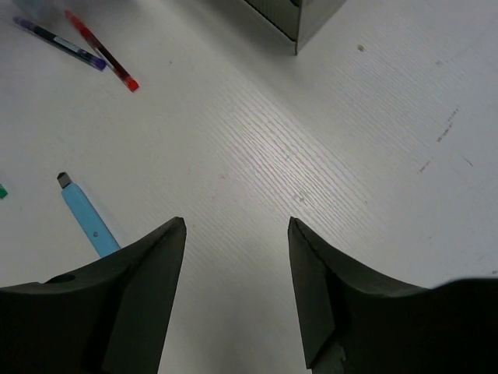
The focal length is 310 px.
lateral offset of the purple pen seen at (52, 39) from the gripper fingers, in inches?
Left by 7.8in.
If you want to line up with the red pen seen at (89, 37), is it a left or a right move?
Left.
How far should the end effector advance along its axis to be level with the purple pen seen at (52, 39), in inches?
9.2in.
